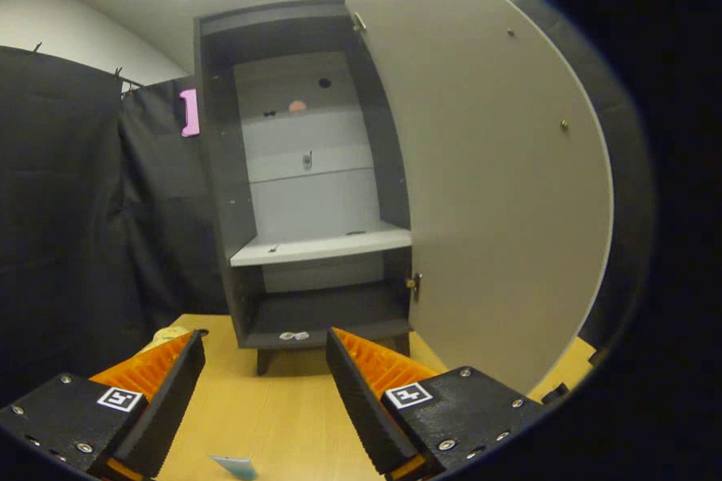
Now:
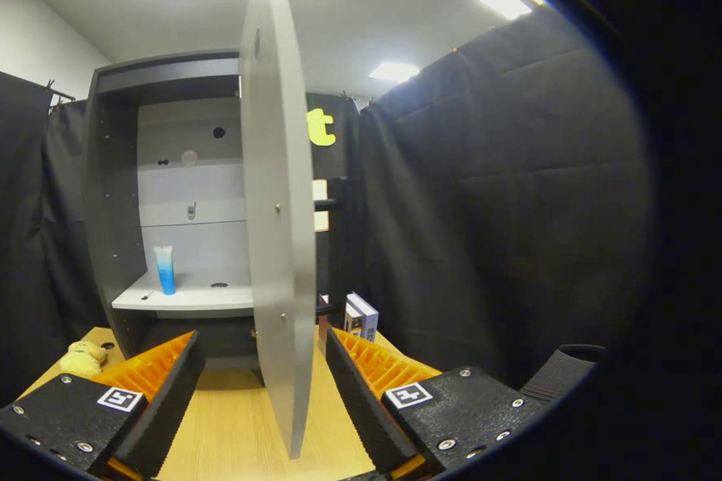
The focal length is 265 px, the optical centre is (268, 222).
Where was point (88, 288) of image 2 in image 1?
[175, 271]
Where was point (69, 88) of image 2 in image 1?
[139, 76]
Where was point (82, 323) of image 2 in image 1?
[166, 311]
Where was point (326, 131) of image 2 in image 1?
hidden
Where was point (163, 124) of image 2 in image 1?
[263, 80]
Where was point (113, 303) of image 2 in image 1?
[232, 259]
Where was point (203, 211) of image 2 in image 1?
[320, 160]
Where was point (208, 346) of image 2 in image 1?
[341, 314]
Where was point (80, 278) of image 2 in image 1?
[168, 258]
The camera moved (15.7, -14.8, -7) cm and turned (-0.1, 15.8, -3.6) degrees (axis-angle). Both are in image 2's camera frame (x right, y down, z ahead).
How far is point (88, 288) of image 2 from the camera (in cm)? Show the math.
In image 1: (175, 271)
Lens distortion: too large to triangulate
Depth by eye ≈ 94.9 cm
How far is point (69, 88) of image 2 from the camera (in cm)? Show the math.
In image 1: (139, 76)
Lens distortion: too large to triangulate
Depth by eye ≈ 128.0 cm
